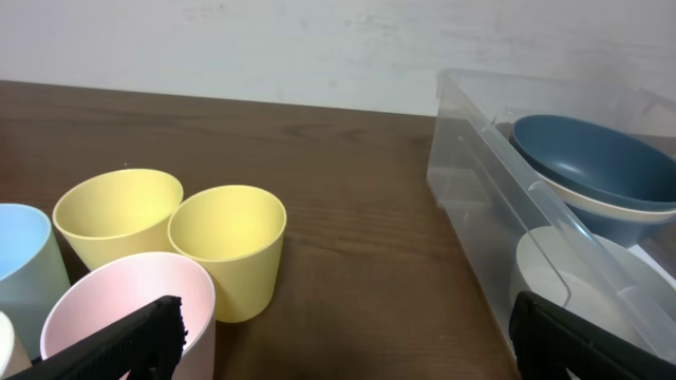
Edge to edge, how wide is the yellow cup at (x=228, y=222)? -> ~6.3 centimeters
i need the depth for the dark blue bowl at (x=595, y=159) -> ~40.2 centimeters
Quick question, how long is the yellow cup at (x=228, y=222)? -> ~9.5 centimeters
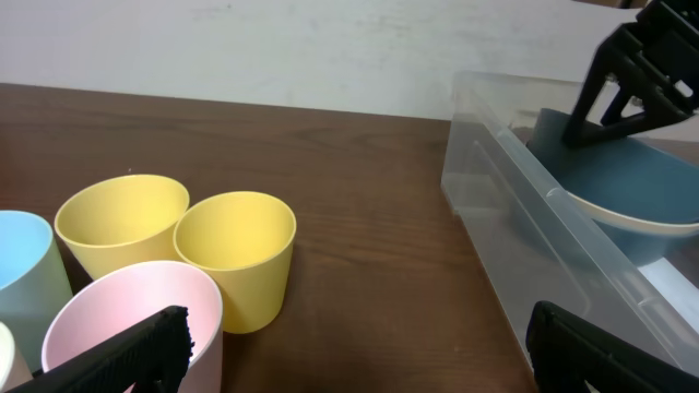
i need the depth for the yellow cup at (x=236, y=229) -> ~27.4 centimeters
